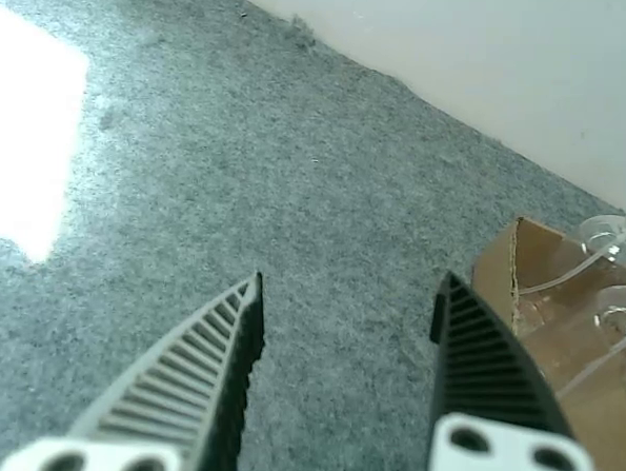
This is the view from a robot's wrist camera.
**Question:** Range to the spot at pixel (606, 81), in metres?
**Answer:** 0.452 metres or so.

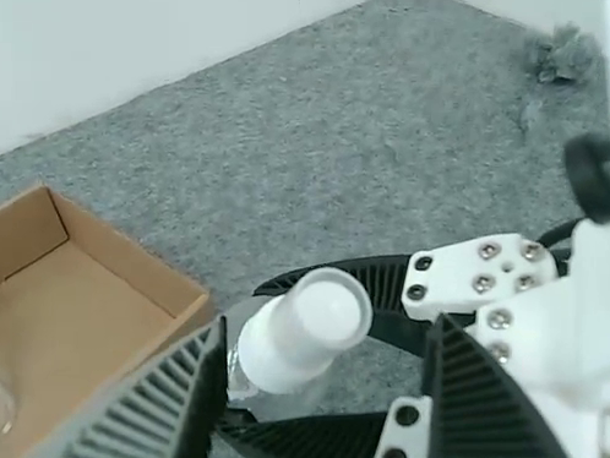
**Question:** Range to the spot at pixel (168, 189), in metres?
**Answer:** 0.528 metres or so.

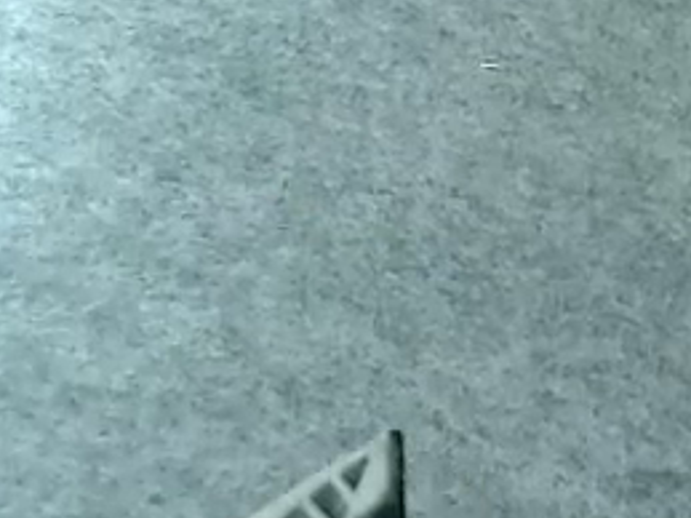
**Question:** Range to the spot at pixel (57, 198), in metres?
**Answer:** 0.361 metres or so.

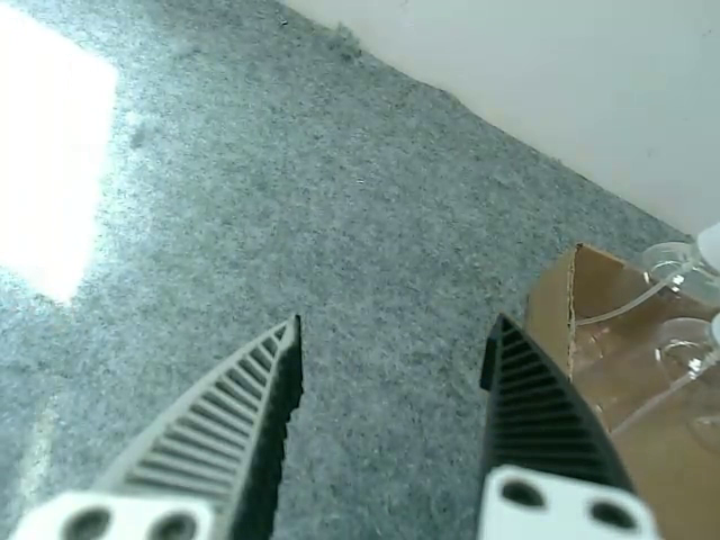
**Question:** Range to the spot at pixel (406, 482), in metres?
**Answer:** 0.225 metres or so.

